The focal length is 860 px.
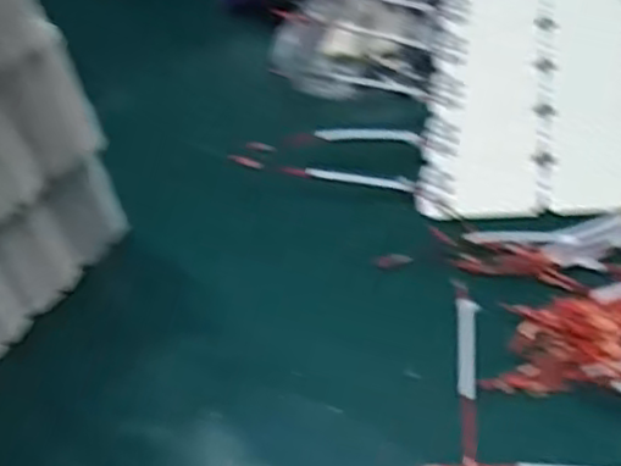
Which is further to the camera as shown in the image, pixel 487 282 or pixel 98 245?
pixel 98 245

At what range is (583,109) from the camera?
0.634 metres

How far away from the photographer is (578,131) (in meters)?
0.624

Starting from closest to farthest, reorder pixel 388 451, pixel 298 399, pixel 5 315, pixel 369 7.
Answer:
1. pixel 388 451
2. pixel 298 399
3. pixel 5 315
4. pixel 369 7

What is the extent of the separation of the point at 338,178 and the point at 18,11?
0.235 meters

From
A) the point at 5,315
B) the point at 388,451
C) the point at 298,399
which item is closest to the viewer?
the point at 388,451

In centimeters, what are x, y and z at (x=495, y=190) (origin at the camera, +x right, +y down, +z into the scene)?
(13.5, -3.1, 61.6)

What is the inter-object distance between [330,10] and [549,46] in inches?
8.89

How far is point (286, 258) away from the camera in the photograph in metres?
0.614

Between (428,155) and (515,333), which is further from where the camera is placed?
(428,155)

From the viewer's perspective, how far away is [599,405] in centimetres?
46.5

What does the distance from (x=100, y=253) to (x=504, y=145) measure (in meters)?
0.305

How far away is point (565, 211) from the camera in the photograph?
58.5 centimetres

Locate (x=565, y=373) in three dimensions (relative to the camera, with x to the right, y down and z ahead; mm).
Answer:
(148, 83, 484)

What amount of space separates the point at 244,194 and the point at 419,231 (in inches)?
5.48

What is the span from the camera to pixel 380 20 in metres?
0.811

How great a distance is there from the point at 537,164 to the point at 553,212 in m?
0.048

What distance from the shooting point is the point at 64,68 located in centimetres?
58.1

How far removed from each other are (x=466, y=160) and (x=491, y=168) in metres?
0.022

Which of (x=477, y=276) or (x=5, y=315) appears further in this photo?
(x=5, y=315)

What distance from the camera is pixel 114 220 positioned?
0.665 meters

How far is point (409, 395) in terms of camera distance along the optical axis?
50.3 cm

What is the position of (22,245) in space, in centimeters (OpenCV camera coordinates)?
(-17.9, 0.9, 60.5)
